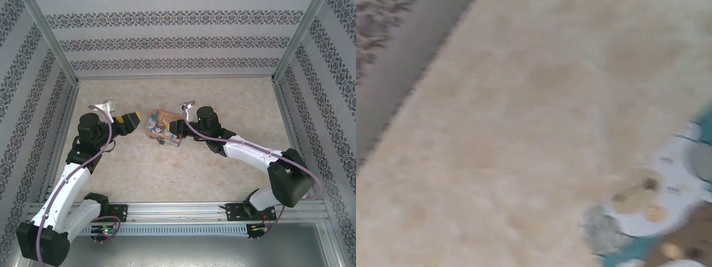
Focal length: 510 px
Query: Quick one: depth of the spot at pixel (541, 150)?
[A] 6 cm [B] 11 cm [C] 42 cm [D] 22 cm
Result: [C] 42 cm
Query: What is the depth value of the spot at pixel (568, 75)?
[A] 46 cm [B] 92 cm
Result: [A] 46 cm
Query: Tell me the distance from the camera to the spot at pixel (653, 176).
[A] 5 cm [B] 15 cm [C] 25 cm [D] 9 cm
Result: [C] 25 cm
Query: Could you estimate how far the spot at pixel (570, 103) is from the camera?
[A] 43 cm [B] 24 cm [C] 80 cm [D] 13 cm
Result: [A] 43 cm
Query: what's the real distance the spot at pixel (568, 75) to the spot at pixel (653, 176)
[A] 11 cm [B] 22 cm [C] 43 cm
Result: [B] 22 cm
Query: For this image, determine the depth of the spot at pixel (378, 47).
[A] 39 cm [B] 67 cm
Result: [B] 67 cm
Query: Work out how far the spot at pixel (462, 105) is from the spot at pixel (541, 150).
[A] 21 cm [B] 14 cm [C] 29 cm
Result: [B] 14 cm
